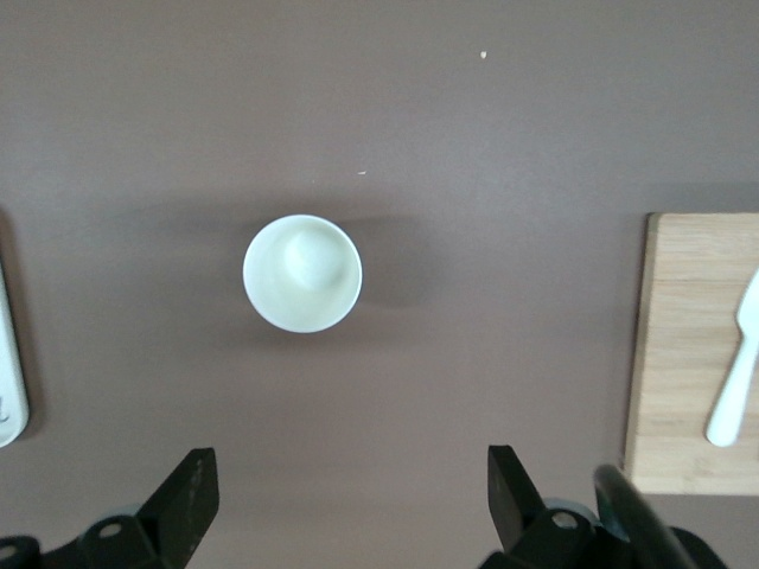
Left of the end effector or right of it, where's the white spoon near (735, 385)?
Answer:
The white spoon near (735, 385)? right.
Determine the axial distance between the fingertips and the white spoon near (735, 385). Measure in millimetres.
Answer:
195 mm ahead.
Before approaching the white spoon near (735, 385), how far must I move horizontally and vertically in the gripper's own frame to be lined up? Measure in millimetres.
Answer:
Move 297 mm right and 44 mm down.
